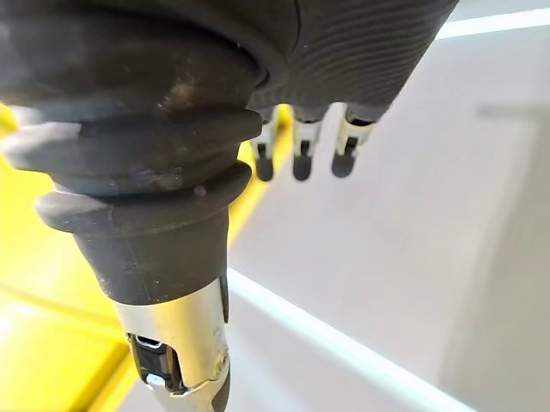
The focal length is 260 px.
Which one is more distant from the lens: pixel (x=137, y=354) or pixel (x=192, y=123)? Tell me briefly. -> Pixel (x=137, y=354) lies farther out.
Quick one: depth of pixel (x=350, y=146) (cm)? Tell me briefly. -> Roughly 16.4 cm.
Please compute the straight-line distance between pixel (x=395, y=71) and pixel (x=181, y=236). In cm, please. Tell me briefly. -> Just about 8.6 cm.
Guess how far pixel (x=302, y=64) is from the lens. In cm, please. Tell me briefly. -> Around 7.8 cm.
